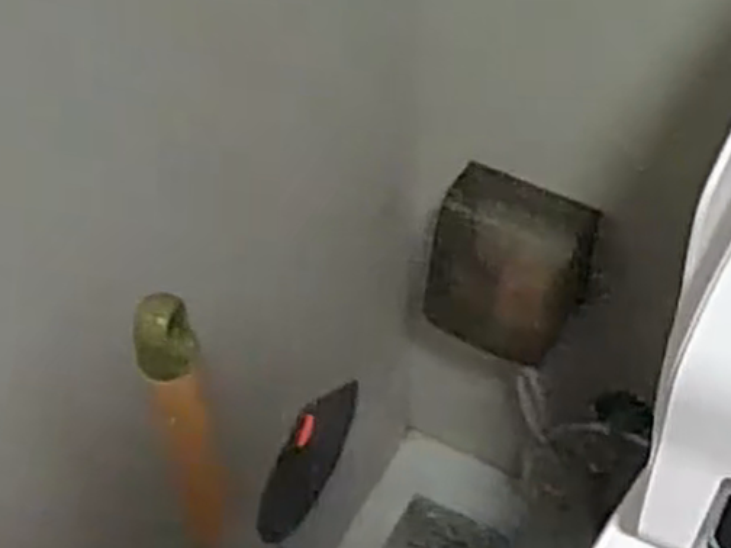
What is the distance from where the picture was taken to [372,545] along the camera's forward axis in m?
1.113

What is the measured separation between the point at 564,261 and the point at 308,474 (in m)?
0.273

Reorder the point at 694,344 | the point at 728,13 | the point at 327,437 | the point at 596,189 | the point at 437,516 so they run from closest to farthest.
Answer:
1. the point at 694,344
2. the point at 728,13
3. the point at 596,189
4. the point at 327,437
5. the point at 437,516

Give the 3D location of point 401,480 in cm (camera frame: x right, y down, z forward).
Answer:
(3.7, 21.1, 115.7)

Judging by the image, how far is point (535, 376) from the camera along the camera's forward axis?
96.0 cm

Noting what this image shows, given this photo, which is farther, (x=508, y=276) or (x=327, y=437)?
(x=327, y=437)

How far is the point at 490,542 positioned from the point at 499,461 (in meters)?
0.090

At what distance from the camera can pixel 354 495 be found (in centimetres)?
111.2

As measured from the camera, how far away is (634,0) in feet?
2.227

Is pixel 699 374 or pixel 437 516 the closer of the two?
pixel 699 374

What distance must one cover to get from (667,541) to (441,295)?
309 mm

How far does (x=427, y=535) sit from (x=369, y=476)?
82 mm

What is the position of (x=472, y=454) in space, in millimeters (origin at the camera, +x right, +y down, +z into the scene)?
(110, 187, 1171)

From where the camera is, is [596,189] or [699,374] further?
[596,189]

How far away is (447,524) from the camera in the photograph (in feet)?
3.687

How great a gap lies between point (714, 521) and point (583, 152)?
0.282 meters

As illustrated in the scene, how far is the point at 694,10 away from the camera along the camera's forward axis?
67.5cm

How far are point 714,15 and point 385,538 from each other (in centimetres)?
64.3

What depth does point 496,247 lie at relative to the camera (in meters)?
0.832

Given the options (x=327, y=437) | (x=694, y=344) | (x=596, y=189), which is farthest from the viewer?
(x=327, y=437)

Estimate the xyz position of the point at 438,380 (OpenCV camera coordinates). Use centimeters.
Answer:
(7.5, 10.9, 115.8)

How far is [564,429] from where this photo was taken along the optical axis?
960mm

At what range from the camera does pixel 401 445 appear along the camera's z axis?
1.155m
